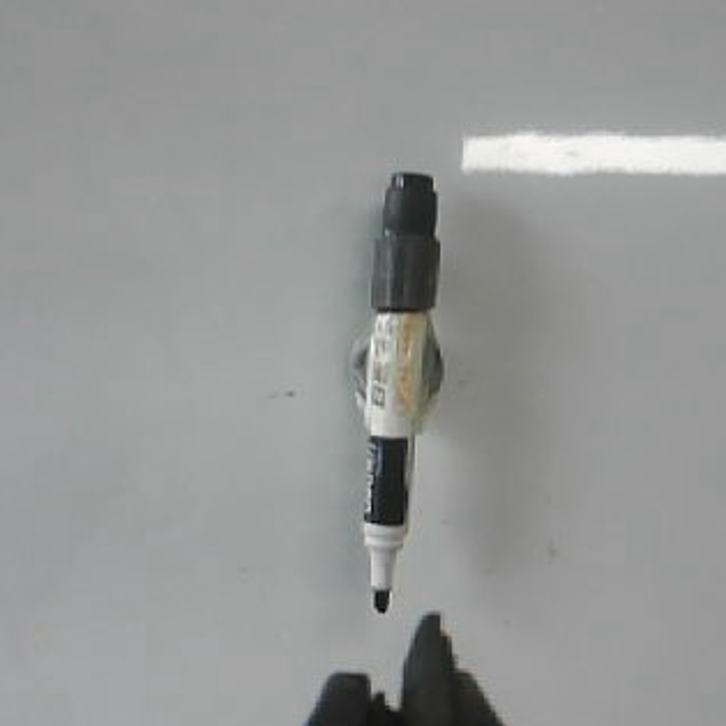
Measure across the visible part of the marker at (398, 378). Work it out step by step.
Real span ~ 11.4 cm
Edge pixels: (398, 174), (398, 549)
Span in the image = 549 - 174 = 375 px
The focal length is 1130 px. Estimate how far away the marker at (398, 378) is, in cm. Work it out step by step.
Distance = focal length * real span / span in the image = 1130 * 11.4 / 375 = 34.4 cm
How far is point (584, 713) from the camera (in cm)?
39.7
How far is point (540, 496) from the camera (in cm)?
37.9
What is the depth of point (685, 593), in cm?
38.7
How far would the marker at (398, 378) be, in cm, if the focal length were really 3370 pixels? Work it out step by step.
Distance = focal length * real span / span in the image = 3370 * 11.4 / 375 = 102.4 cm
